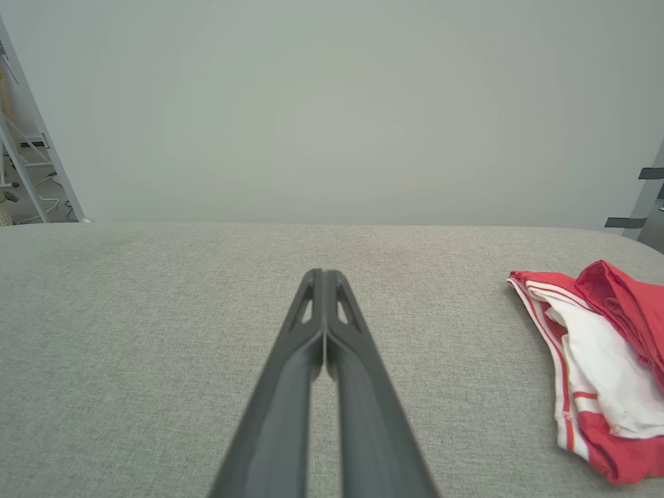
Question: Any idea how far pixel (642, 152) is from pixel (463, 229)?
1. 377 millimetres
2. 194 millimetres
3. 732 millimetres
4. 1420 millimetres
Answer: 1

Question: Distance of pixel (258, 324) from camera < 200 millimetres?
1. No
2. Yes
Answer: 1

Question: In terms of distance from the camera, by what margin does pixel (642, 152) exceed pixel (463, 229)?
1. 24 millimetres
2. 39 millimetres
3. 102 millimetres
4. 63 millimetres
Answer: 3

